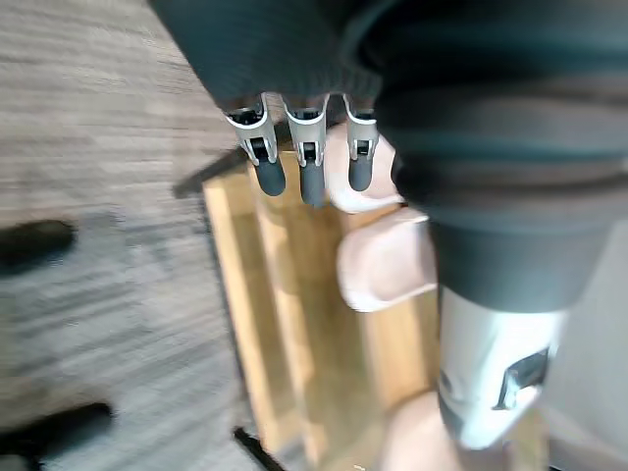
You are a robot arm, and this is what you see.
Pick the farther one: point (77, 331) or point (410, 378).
point (77, 331)

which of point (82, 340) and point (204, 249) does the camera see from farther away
point (204, 249)

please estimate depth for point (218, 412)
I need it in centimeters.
61 centimetres

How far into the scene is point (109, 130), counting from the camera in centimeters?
50 centimetres

